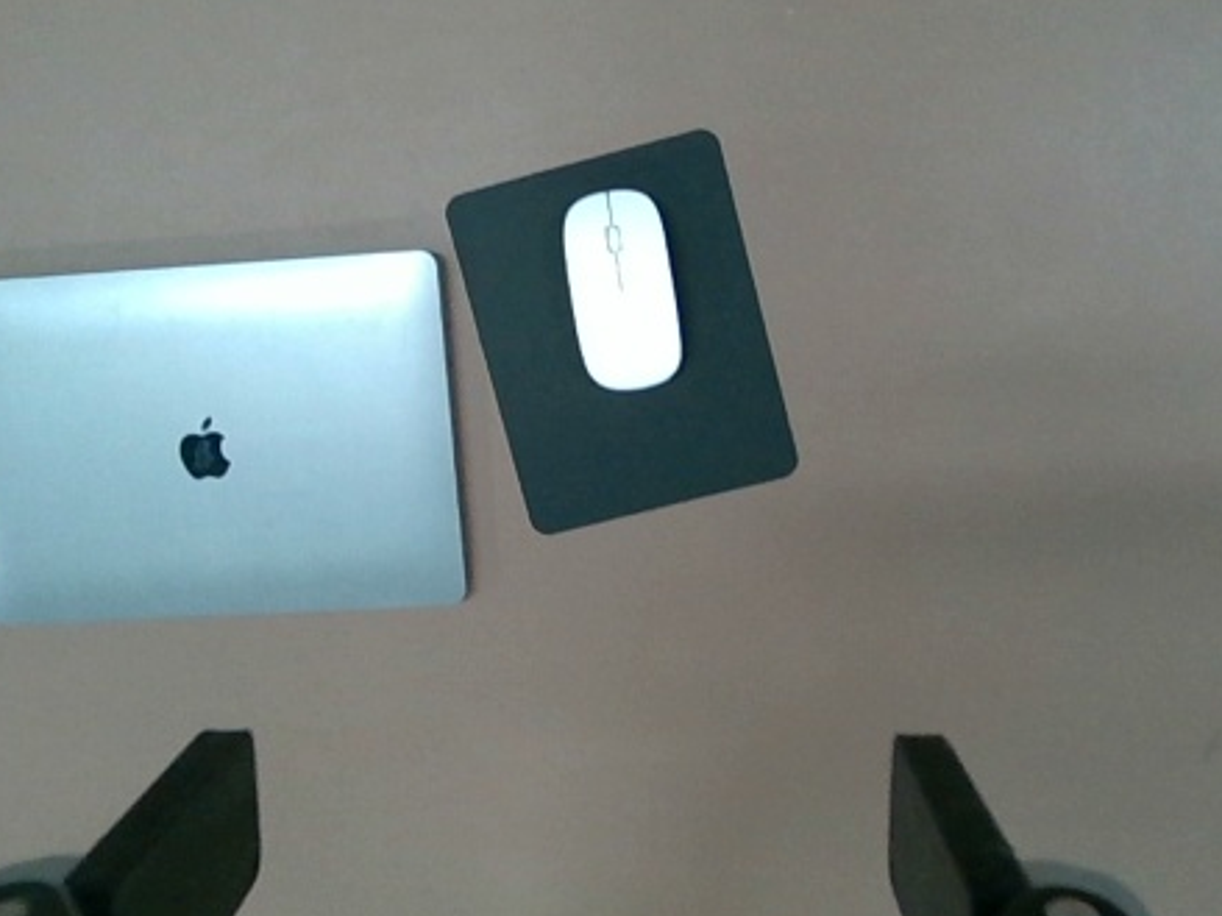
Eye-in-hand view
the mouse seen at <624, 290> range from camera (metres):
0.611
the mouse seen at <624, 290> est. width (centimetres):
5.7
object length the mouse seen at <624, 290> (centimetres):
11.2
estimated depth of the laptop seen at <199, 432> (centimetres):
64.3
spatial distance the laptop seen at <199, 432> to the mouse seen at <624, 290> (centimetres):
27.0
